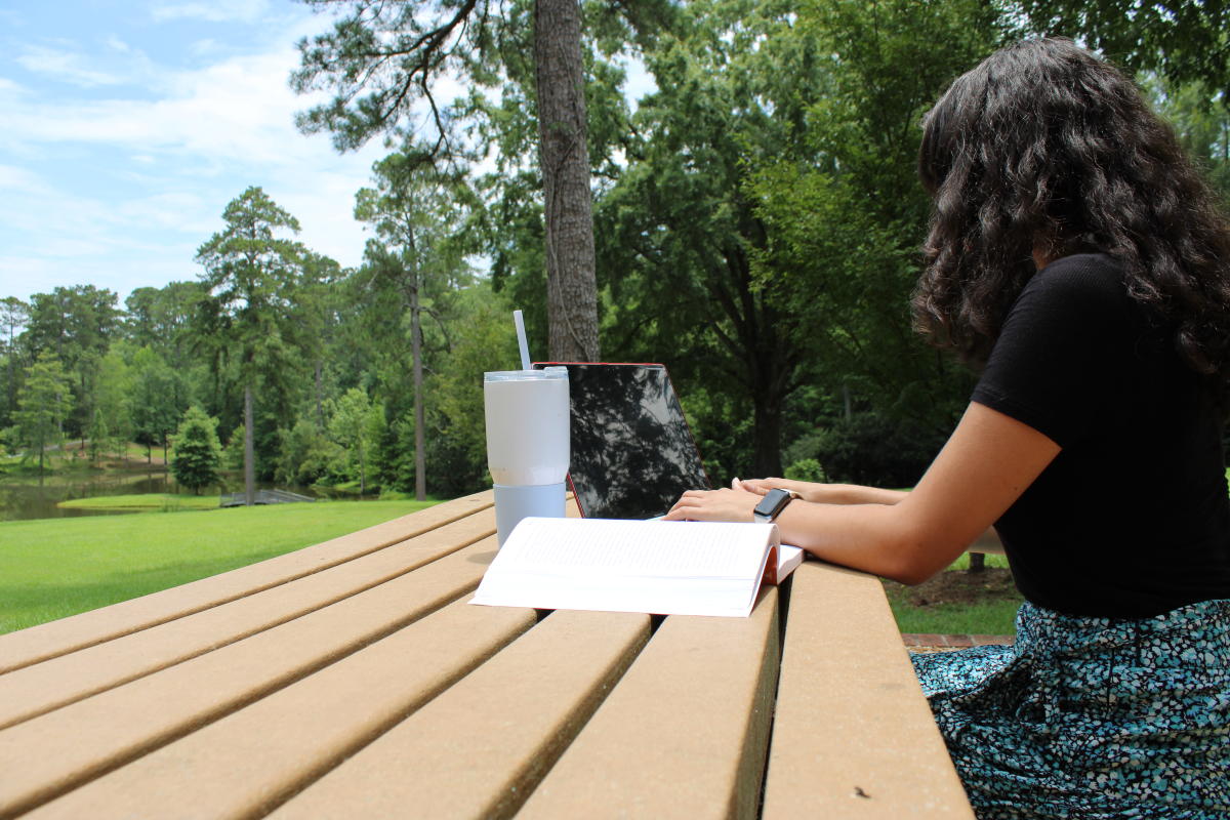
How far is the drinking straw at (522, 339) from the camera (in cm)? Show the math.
Opposite edges: (517, 309), (527, 370)
Real span ≈ 10.7 cm
Span in the image = sqrt((527 - 517)^2 + (370 - 309)^2) = 62 px
Focal length ≈ 810 px
Depth = focal length * real span / span in the image = 810 * 10.7 / 62 = 139.8 cm
